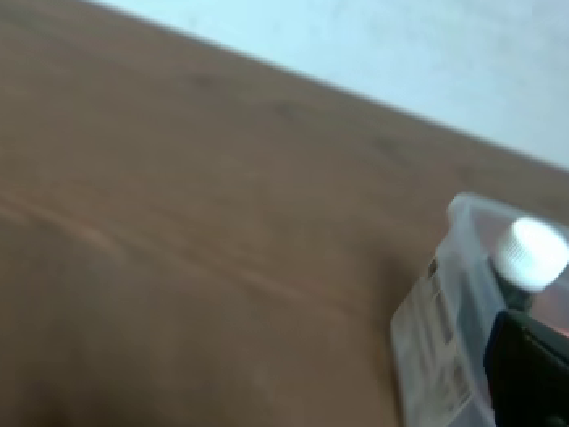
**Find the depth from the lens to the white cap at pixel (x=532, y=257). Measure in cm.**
Estimated at 24.2 centimetres.

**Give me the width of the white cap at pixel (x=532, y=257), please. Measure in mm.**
34 millimetres or so.

